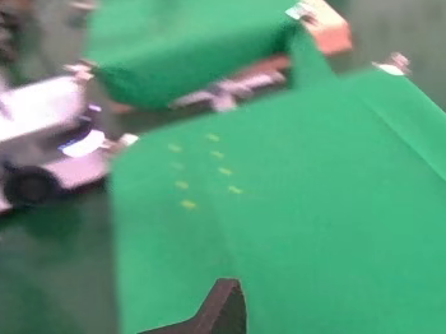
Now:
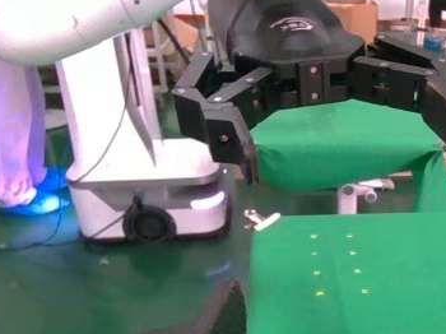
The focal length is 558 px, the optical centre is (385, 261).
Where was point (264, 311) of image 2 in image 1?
[132, 242]
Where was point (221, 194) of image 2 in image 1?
[97, 134]
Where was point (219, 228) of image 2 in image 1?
[108, 170]
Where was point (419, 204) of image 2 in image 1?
[293, 83]
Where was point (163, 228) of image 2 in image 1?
[48, 187]
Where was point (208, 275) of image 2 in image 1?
[111, 222]
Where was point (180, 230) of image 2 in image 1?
[66, 183]
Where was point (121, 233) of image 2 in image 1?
[4, 204]
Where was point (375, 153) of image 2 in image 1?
[233, 41]
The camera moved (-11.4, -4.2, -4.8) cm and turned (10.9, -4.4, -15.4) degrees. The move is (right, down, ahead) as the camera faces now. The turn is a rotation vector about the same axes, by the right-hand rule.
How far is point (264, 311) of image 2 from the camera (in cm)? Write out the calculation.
Same point in image 1: (132, 242)
Lens distortion: small
Corrected for the turn = (132, 242) rotated by (-10.9, 4.4, 15.4) degrees = (181, 287)
Parallax in x = 181 − 264 = -83 px
Pixels from centre = 181 − 385 = -204 px
Depth = (focal length × move right − pixels from centre × move ahead) / parallax = (558 × (-11.4) − (-204) × (-4.8)) / (-83) = (-6361.2 − 979.2) / (-83) = -7340.4 / (-83) = 88.4 cm
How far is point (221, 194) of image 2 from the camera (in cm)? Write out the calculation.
Same point in image 1: (97, 134)
Lens distortion: small
Corrected for the turn = (97, 134) rotated by (-10.9, 4.4, 15.4) degrees = (185, 182)
Parallax in x = 185 − 221 = -36 px
Pixels from centre = 185 − 385 = -200 px
Depth = (focal length × move right − pixels from centre × move ahead) / parallax = (558 × (-11.4) − (-200) × (-4.8)) / (-36) = (-6361.2 − 960) / (-36) = -7321.2 / (-36) = 203.4 cm
